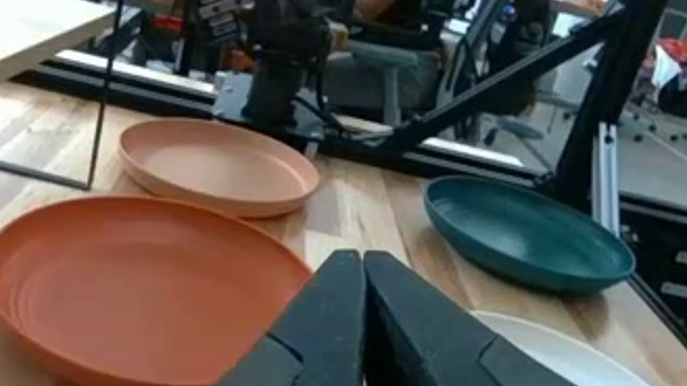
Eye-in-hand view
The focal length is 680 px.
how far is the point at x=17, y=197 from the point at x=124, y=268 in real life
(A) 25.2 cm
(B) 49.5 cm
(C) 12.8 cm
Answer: (C) 12.8 cm
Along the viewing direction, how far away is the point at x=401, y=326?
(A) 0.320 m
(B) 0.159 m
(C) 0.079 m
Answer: (C) 0.079 m
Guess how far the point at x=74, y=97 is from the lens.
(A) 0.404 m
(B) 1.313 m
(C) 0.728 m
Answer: (C) 0.728 m
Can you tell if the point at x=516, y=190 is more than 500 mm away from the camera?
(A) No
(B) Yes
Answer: (B) Yes
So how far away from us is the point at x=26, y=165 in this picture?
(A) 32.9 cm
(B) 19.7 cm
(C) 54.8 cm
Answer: (C) 54.8 cm
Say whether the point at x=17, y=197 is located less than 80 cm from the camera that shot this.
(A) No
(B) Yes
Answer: (B) Yes
